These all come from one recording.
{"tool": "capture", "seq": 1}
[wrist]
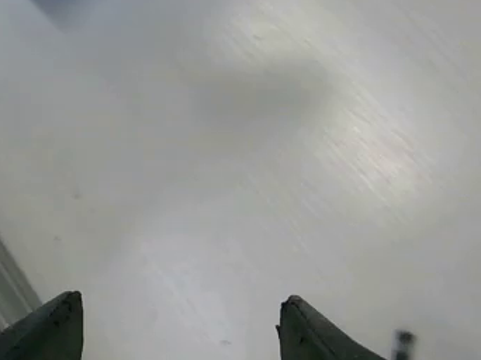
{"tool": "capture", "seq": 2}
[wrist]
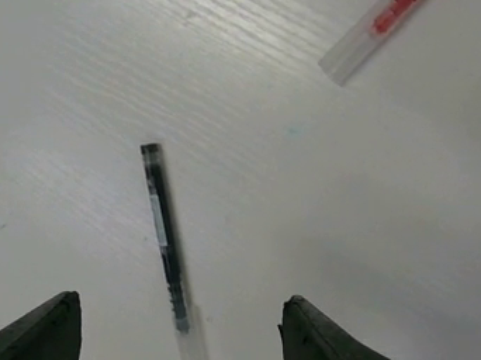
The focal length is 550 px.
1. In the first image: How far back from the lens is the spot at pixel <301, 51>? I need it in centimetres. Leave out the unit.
37.3
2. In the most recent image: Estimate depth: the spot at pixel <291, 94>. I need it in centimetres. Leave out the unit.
28.8
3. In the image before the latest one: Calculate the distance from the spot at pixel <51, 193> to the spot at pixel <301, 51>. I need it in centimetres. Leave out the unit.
22.2
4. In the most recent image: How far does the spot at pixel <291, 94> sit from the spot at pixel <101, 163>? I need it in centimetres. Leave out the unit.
11.6
